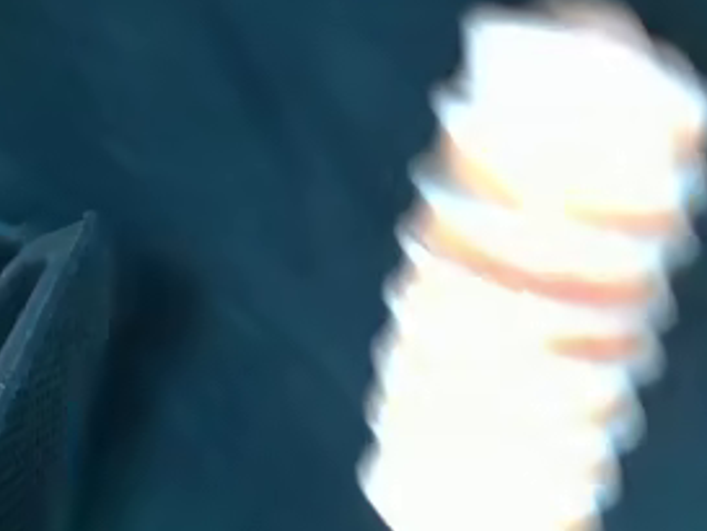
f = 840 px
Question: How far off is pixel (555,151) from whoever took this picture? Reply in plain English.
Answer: Maybe 167 millimeters.

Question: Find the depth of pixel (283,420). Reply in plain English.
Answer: 242 millimeters or so.

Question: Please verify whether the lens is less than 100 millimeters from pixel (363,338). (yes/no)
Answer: no

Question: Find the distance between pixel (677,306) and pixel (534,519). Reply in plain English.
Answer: About 65 millimeters apart.

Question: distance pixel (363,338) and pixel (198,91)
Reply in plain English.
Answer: It comes to 77 millimeters.

